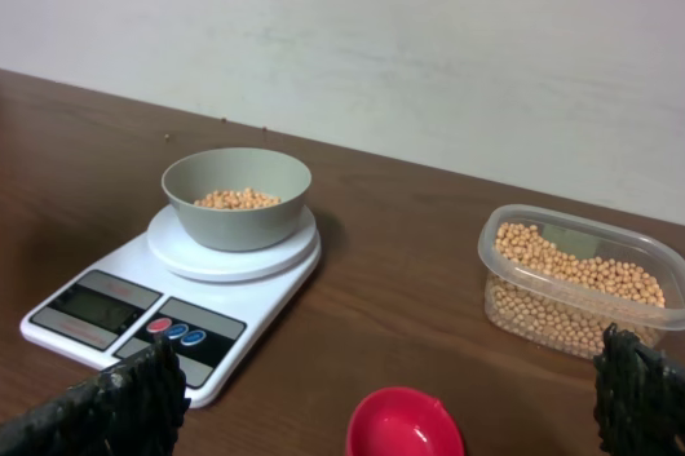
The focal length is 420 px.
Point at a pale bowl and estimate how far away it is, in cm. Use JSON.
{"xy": [238, 222], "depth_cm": 30.8}
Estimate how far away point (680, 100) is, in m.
0.50
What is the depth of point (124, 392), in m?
0.08
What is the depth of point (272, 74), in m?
0.64
